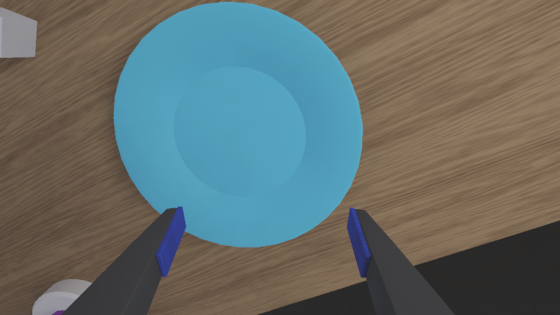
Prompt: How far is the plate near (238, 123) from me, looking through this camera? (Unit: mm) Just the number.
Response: 230

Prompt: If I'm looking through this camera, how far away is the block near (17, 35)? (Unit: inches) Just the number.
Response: 8.3

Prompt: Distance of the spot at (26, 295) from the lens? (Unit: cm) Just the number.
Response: 32.4

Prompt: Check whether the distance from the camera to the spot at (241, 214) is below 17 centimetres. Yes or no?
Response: No.

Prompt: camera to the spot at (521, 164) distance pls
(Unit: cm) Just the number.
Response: 22.2

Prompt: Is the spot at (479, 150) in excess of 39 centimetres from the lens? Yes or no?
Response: No.

